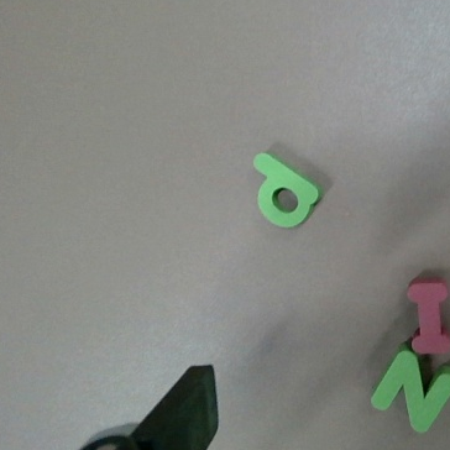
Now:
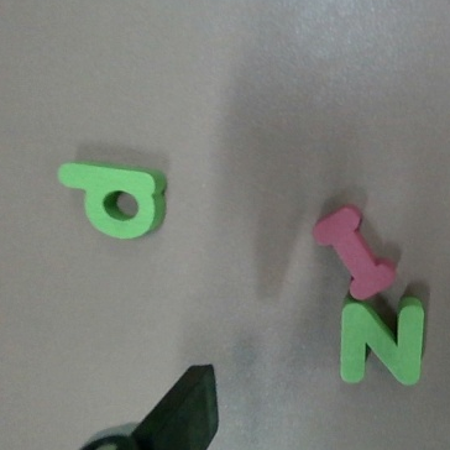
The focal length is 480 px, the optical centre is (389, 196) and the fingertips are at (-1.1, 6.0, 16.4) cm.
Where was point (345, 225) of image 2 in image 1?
[435, 295]
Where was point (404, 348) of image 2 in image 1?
[428, 403]
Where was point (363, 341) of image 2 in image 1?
[401, 382]
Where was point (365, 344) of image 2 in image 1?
[401, 385]
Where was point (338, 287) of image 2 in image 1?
[401, 332]
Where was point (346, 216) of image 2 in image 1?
[439, 290]
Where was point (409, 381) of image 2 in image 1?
[419, 429]
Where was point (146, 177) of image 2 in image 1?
[312, 189]
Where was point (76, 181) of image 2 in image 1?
[263, 168]
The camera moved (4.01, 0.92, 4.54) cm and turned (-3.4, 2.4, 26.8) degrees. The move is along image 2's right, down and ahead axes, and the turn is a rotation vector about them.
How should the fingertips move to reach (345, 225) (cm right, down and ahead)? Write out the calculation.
Match in image 1: (435, 295)
Lens distortion: small
Without the rotation = (435, 295) rotated by (3.4, -2.4, -26.8) degrees = (448, 240)
Disparity in x = 448 − 345 = 103 px
Pixels from centre = 448 − 389 = 59 px
Depth = (focal length × move right − pixels from centre × move ahead) ÷ disparity = (480 × 4.01 − 59 × 4.54) ÷ 103 = (1924.8 − 267.86) ÷ 103 = 1656.94 ÷ 103 = 16.1 cm
Right of the camera = (x − centre x) × depth ÷ focal length = (345 − 389) × 16.1 ÷ 480 = -1.5 cm
Down from the camera = (y − centre y) × depth ÷ focal length = (225 − 196) × 16.1 ÷ 480 = 1.0 cm
From the fingertips = (right, down, depth) − fingertips = (-1.5, 1.0, 16.1) − (-1.1, 6.0, 16.4) = (-0.4, -5.0, -0.3) cm
Between the fingers? no
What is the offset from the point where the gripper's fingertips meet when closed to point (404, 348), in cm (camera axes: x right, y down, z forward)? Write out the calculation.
Match in image 1: (428, 403)
Lens distortion: small
Without the rotation = (428, 403) rotated by (3.4, -2.4, -26.8) degrees = (488, 336)
Disparity in x = 488 − 404 = 84 px
Pixels from centre = 488 − 389 = 99 px
Depth = (focal length × move right − pixels from centre × move ahead) ÷ disparity = (480 × 4.01 − 99 × 4.54) ÷ 84 = (1924.8 − 449.46) ÷ 84 = 1475.34 ÷ 84 = 17.6 cm
Right of the camera = (x − centre x) × depth ÷ focal length = (404 − 389) × 17.6 ÷ 480 = 0.6 cm
Down from the camera = (y − centre y) × depth ÷ focal length = (348 − 196) × 17.6 ÷ 480 = 5.6 cm
From the fingertips = (right, down, depth) − fingertips = (0.6, 5.6, 17.6) − (-1.1, 6.0, 16.4) = (1.7, -0.4, 1.2) cm
Between the fingers? maybe
